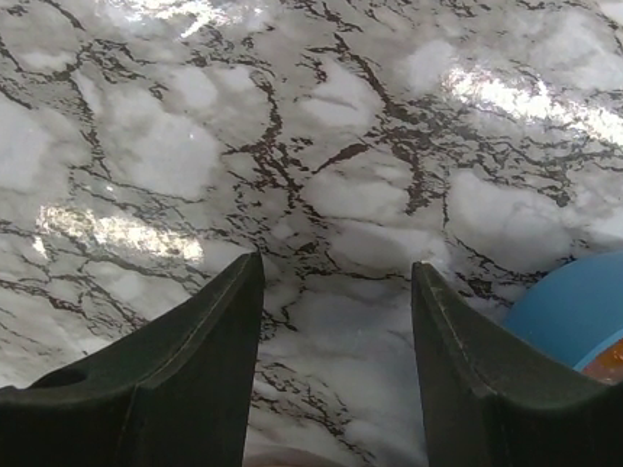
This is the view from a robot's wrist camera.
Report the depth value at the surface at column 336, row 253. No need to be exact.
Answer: 0.15 meters.
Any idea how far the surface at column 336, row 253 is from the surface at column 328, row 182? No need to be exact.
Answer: It's about 0.02 meters.
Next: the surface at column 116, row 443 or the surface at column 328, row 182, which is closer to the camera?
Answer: The surface at column 116, row 443, I think.
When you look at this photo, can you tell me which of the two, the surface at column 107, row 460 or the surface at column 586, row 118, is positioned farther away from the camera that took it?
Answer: The surface at column 586, row 118.
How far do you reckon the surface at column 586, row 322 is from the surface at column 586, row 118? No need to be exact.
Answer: My estimate is 0.05 meters.
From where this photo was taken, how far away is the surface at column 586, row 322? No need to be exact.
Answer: About 0.13 meters.
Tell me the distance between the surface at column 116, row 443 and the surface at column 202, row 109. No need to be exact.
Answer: Looks like 0.09 meters.
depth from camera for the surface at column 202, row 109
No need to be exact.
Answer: Estimated at 0.14 meters.
